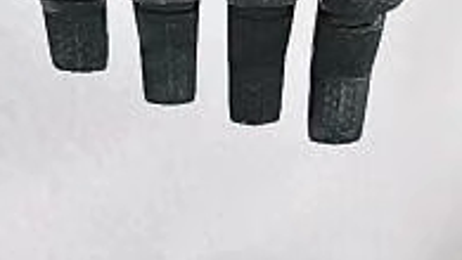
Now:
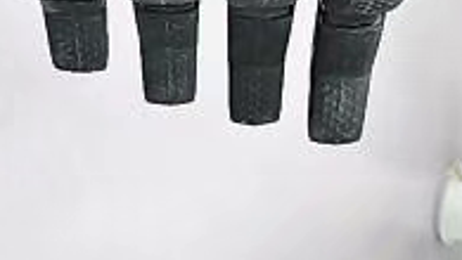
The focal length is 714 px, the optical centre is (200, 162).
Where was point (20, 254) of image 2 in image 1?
[248, 212]
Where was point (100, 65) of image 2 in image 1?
on the gripper
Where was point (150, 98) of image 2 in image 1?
on the gripper
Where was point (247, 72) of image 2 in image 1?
on the gripper
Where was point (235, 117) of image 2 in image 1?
on the gripper
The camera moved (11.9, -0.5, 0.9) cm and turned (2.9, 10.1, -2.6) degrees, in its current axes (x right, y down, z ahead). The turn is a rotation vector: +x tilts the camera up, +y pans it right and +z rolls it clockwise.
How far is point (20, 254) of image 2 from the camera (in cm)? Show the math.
In image 1: (248, 212)
Lens distortion: small
Corrected for the turn = (248, 212) rotated by (-2.9, -10.1, 2.6) degrees = (119, 248)
Shift in x = 119 - 20 = 99 px
Pixels from centre = 119 - 200 = -81 px
Depth = (focal length * move right - pixels from centre * move ahead) / shift = (714 * 11.9 - (-81) * 0.9) / 99 = (8496.6 - (-72.9)) / 99 = 8569.5 / 99 = 86.6 cm
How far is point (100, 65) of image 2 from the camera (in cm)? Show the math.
In image 1: it moves with the camera, so can't triangulate
Depth: about 18.0 cm
